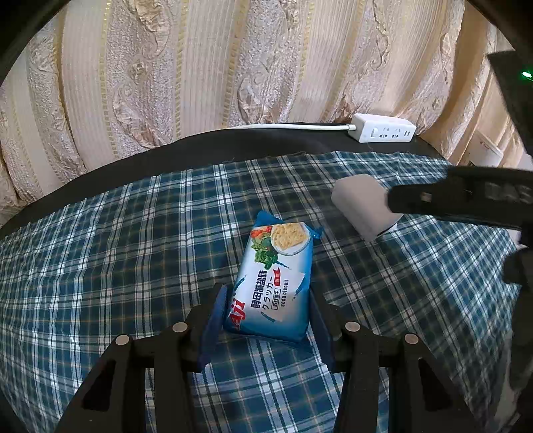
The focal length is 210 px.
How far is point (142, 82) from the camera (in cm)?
16.2
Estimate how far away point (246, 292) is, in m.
0.11
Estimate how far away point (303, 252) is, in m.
0.13
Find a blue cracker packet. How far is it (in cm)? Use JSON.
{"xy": [269, 302], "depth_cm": 10.5}
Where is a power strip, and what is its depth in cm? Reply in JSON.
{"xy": [372, 128], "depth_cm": 28.1}
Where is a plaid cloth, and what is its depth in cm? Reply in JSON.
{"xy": [126, 259], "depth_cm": 14.5}
